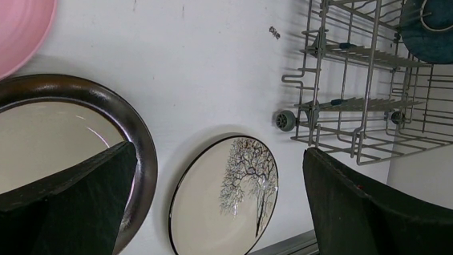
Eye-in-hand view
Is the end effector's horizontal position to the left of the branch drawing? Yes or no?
Yes.

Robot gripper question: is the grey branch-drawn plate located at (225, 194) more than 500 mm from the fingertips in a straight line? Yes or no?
No.

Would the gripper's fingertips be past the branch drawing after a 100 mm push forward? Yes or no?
No.

